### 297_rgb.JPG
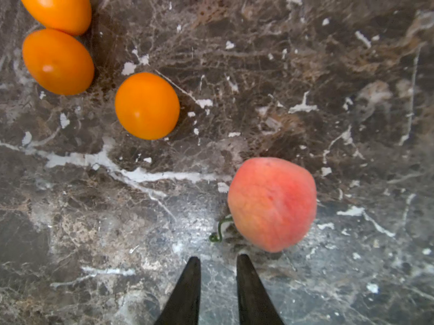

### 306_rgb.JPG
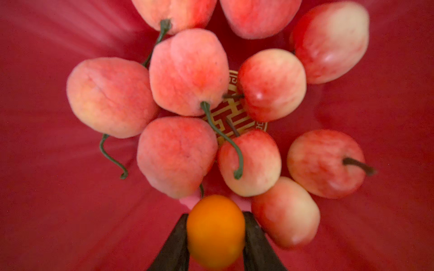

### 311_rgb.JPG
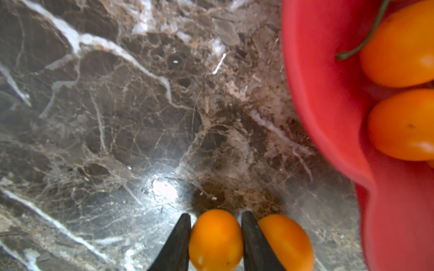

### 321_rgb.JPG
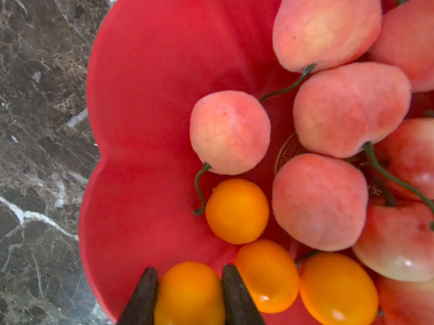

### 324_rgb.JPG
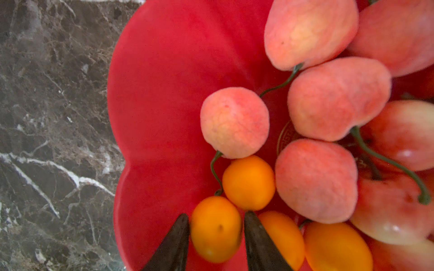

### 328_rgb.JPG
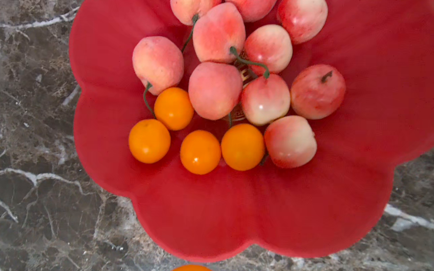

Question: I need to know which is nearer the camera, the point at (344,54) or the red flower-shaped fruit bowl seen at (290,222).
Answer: red flower-shaped fruit bowl seen at (290,222)

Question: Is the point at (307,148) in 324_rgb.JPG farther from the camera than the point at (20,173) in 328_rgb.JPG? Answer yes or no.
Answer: No.

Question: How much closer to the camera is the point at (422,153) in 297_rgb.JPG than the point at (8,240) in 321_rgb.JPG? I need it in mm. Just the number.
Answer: 57

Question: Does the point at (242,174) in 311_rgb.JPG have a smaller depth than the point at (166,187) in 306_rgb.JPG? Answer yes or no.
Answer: No.

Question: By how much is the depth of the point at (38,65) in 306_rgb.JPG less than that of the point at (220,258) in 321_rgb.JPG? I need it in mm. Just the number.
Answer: 47

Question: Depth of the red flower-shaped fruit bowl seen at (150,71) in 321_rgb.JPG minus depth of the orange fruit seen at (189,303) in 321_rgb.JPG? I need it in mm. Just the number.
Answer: 21

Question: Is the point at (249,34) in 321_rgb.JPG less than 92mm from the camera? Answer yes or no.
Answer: No.

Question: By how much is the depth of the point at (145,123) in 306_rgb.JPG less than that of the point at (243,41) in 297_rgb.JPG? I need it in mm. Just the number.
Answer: 23

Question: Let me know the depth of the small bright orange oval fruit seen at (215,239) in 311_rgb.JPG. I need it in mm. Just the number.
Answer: 78

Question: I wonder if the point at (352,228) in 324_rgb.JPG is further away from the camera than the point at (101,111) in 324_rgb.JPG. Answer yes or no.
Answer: No.

